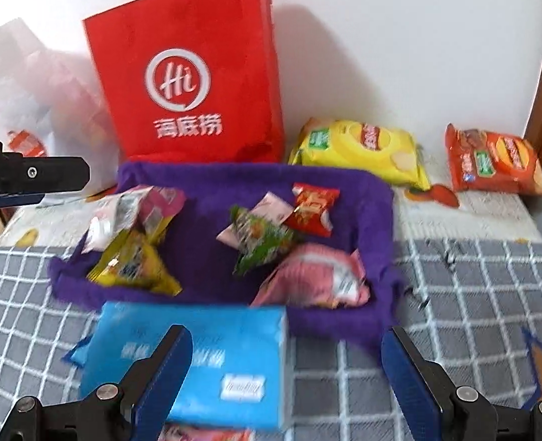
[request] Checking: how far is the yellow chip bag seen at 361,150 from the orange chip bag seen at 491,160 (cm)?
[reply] ~21.0cm
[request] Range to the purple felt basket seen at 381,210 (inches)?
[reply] ~12.6in
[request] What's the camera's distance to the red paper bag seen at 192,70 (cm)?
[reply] ~32.3cm
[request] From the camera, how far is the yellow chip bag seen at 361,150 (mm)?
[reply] ~392mm
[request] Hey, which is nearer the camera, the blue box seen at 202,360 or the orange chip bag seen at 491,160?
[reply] The blue box
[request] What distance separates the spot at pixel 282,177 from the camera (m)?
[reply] ~0.382m
